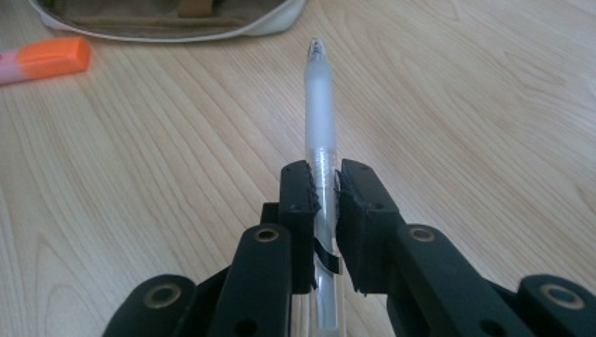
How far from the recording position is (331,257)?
0.084m

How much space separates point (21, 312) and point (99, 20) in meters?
0.198

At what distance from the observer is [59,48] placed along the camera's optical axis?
20.6cm

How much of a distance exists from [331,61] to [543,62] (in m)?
0.127

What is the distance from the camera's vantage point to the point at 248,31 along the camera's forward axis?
0.668 feet

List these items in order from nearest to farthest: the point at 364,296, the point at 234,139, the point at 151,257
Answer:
the point at 364,296 → the point at 151,257 → the point at 234,139

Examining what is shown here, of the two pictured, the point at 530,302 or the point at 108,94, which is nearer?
the point at 530,302

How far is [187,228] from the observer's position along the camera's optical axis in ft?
0.520

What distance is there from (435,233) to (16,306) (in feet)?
0.638

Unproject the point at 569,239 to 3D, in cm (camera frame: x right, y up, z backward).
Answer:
(12.5, -3.3, -13.9)

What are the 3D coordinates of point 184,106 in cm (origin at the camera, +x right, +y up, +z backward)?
(-7.1, 3.9, -19.2)

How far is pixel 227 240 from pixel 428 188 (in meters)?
0.105

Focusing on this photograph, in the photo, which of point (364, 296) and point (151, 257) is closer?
point (364, 296)

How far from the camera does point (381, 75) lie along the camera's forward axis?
18.9cm

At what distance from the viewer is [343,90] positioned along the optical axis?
186 millimetres

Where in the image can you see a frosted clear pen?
(319,106)

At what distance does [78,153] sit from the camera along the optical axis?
0.605ft

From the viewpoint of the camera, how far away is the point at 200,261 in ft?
0.494
